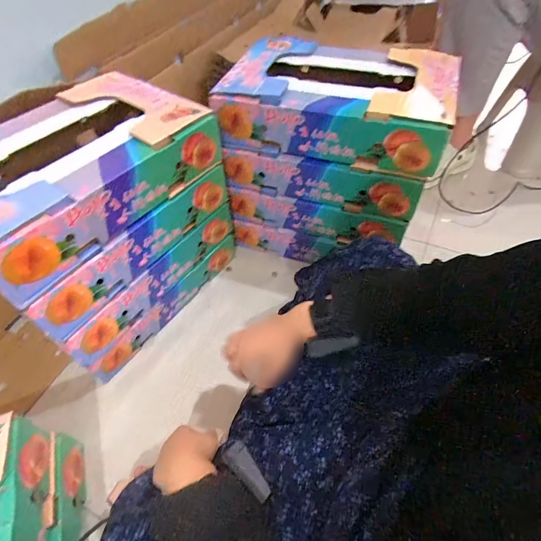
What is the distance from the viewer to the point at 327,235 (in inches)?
29.84

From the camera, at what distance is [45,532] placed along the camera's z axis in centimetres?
44.7

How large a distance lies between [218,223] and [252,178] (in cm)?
12.9

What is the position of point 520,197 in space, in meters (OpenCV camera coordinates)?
(0.701, -0.203, 0.950)

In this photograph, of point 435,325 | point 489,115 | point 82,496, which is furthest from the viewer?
point 489,115

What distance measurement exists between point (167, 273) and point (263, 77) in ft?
1.292

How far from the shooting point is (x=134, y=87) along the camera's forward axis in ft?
2.036

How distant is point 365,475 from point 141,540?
25.3cm

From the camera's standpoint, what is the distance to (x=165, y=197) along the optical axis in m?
0.578

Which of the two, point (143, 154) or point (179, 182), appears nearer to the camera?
point (143, 154)

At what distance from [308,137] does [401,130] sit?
5.94 inches

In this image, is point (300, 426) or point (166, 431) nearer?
point (300, 426)

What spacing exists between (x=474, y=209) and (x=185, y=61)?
915 mm

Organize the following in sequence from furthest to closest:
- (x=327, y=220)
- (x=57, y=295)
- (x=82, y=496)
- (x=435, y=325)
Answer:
(x=327, y=220), (x=82, y=496), (x=57, y=295), (x=435, y=325)

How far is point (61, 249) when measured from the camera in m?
0.469

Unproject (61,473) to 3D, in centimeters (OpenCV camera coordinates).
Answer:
(-31.6, 30.7, 52.1)

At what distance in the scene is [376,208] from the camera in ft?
2.148

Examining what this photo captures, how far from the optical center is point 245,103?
58.2cm

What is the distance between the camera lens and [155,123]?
55.3 cm

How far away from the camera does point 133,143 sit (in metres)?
0.522

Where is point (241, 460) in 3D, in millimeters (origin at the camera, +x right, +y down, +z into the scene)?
(-33, 217, 388)

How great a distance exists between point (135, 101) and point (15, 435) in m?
0.526

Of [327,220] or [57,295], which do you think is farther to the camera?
[327,220]
